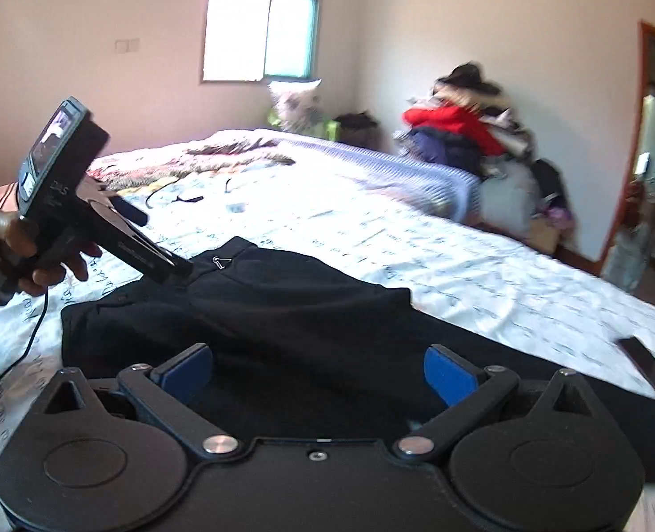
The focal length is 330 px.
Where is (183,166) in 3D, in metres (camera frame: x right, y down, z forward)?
(-0.529, -0.372, 1.102)

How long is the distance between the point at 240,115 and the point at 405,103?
145.8 centimetres

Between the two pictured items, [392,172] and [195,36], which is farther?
[195,36]

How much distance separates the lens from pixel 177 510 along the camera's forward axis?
37 mm

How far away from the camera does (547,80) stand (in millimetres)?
1742

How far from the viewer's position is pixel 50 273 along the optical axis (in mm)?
209

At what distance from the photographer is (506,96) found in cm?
202.5

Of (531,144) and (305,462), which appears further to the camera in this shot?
(531,144)

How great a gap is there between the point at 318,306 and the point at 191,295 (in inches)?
5.97

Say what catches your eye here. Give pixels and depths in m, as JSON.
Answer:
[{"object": "sheet", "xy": [473, 270], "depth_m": 0.508}, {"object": "pants", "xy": [273, 304], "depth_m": 0.381}, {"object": "clasp", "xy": [219, 263], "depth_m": 0.453}]

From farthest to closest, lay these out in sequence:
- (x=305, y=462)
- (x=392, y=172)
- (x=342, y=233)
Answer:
(x=392, y=172) > (x=342, y=233) > (x=305, y=462)

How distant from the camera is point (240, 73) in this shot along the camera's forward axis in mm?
2227

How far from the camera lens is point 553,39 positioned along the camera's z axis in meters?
1.568

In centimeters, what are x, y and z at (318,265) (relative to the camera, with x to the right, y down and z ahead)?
(-1.2, -0.1, 47.6)

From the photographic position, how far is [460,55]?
2.165 meters

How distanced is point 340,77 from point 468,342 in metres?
3.165

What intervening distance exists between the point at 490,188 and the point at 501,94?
0.913 metres

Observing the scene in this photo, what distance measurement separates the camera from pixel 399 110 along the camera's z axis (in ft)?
9.036
